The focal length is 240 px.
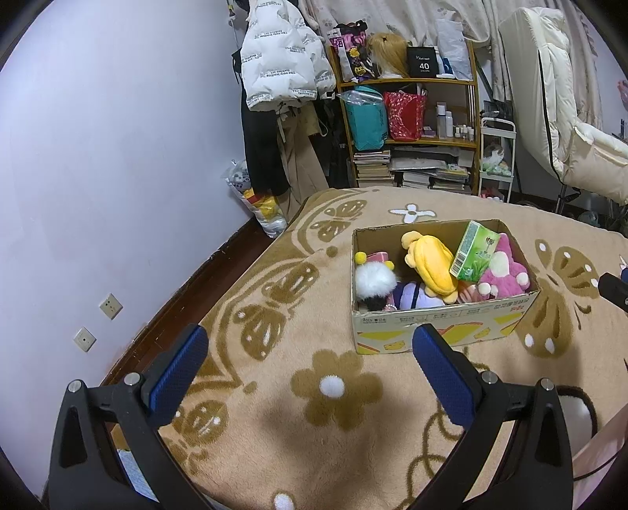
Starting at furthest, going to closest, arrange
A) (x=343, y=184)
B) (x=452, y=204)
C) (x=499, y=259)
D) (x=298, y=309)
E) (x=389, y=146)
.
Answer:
(x=343, y=184) → (x=389, y=146) → (x=452, y=204) → (x=298, y=309) → (x=499, y=259)

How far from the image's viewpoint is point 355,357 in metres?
0.31

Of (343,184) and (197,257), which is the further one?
(343,184)

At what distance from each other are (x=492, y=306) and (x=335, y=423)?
226 millimetres

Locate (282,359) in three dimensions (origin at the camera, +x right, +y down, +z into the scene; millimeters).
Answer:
(-41, 149, 326)

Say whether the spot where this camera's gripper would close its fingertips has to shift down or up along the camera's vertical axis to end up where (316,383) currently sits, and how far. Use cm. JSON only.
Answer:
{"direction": "down", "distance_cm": 13.2}

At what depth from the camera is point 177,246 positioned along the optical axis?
1051mm

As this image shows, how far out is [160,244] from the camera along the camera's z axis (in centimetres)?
96.2

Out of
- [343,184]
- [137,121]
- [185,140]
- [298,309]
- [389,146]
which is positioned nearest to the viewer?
[298,309]

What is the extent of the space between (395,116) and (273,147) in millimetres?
612

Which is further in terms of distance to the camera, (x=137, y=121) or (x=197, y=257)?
(x=197, y=257)

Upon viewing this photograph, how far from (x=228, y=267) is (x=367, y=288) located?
1167mm

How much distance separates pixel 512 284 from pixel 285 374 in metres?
0.32

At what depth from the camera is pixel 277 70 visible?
72.6 cm

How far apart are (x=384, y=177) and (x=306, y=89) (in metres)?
0.62

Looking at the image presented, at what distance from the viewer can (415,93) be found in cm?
88.2

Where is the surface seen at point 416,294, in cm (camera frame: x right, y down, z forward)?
(14.4, 5.2, 30.7)

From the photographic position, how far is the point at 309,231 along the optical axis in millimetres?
590

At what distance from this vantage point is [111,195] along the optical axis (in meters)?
0.71

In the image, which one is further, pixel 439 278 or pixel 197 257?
pixel 197 257

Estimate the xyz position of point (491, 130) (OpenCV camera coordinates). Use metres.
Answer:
(0.840, -0.583, 0.776)

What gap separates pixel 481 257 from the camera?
0.831ft

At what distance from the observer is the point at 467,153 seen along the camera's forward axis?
3.223 feet

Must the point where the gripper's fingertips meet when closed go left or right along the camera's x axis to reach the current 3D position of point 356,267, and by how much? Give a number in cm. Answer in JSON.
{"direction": "right", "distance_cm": 5.9}

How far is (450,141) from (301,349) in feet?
3.92

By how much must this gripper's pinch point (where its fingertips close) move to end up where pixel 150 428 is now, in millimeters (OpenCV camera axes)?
(-43, 12, -89)

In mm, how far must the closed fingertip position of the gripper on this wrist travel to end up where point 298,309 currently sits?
273
